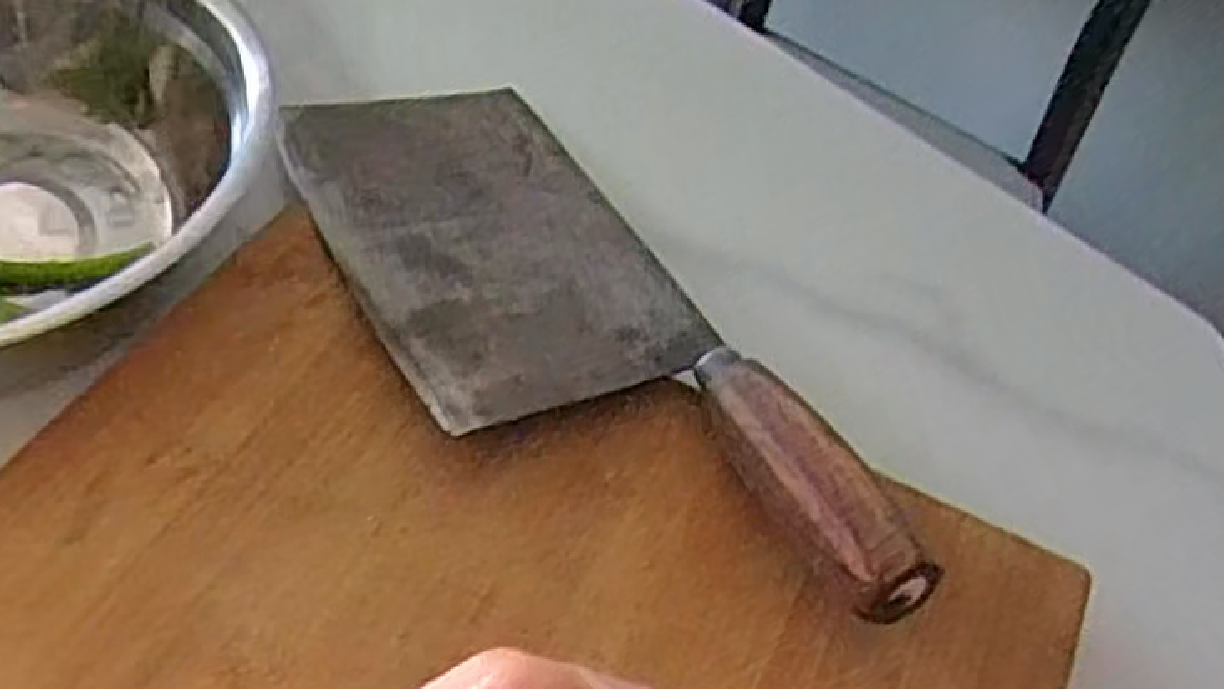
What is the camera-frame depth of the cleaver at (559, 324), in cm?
37.2
